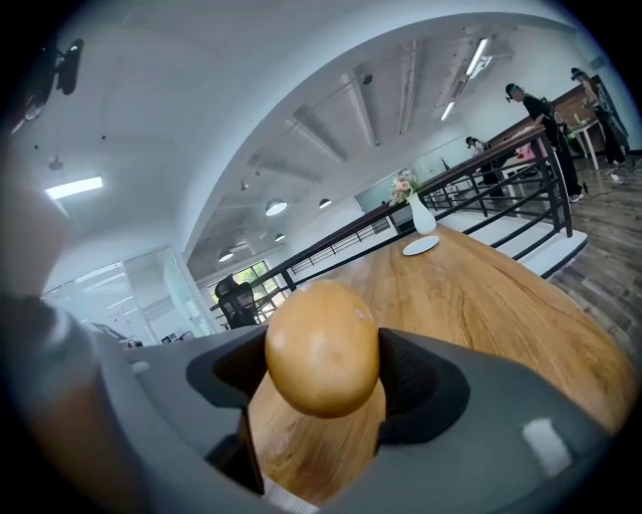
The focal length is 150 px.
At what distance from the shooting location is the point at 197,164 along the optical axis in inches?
58.98

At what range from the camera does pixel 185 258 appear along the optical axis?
2.511 m

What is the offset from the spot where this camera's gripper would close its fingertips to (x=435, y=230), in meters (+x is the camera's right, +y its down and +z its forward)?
(0.546, -0.168, 0.521)

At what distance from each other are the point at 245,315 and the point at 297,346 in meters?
1.605

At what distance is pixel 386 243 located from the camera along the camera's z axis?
98.5 centimetres

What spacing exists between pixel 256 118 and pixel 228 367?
5.496 ft

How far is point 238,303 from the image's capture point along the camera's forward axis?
1.365m

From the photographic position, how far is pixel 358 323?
0.254 ft

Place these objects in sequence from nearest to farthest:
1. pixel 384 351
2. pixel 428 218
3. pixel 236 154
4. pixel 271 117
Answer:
1. pixel 384 351
2. pixel 428 218
3. pixel 271 117
4. pixel 236 154

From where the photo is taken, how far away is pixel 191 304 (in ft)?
7.290

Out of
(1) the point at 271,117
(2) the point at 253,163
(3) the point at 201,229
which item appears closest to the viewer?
(1) the point at 271,117

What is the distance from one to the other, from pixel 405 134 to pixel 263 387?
6.667 m

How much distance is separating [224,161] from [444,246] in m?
1.943

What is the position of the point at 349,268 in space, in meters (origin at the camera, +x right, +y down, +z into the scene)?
(0.152, 0.083, 0.875)

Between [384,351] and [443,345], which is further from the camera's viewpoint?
[384,351]

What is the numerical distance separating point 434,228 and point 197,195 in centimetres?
256.7

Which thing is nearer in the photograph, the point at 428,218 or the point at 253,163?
the point at 428,218

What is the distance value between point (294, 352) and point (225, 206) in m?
5.019

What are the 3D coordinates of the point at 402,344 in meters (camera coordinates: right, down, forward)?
(0.039, 0.045, 0.063)

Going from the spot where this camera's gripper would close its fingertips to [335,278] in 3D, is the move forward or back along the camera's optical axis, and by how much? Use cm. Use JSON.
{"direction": "forward", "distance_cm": 72.8}

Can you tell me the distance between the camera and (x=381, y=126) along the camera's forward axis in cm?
384.1

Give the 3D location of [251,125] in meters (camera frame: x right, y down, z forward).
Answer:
(-0.655, -1.163, 1.050)

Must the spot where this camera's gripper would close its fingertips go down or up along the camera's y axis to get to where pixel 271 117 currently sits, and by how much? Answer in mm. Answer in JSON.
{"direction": "up", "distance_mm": 1242}

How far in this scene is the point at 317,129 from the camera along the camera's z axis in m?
3.255

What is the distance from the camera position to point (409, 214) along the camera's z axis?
4.611m

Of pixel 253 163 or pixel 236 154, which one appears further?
pixel 253 163

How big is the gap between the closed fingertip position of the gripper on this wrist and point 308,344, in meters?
0.041
